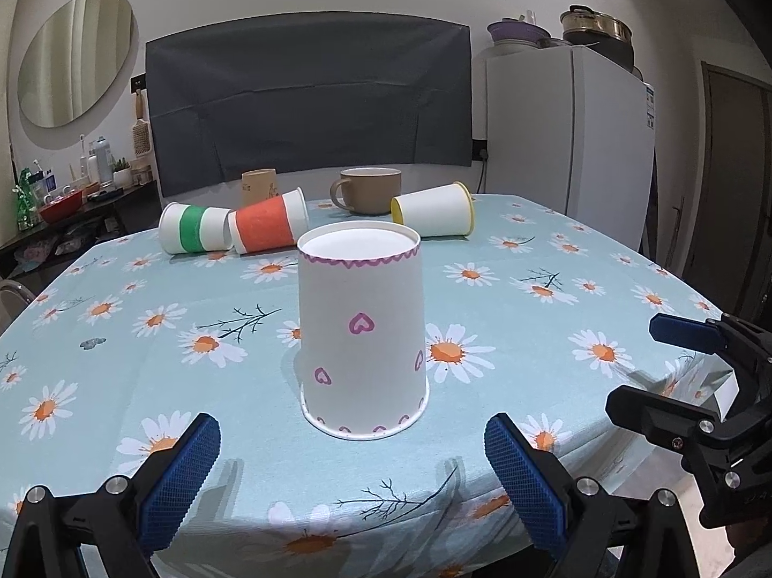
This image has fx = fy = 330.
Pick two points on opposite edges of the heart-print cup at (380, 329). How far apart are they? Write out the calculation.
Physical size: about 5.6 cm
Edge pixels: (300, 333), (425, 327)
Size in pixels = sqrt((425 - 300)^2 + (333 - 327)^2) = 125 px
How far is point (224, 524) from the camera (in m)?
0.12
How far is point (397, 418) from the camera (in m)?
0.16
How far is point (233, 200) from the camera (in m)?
1.05
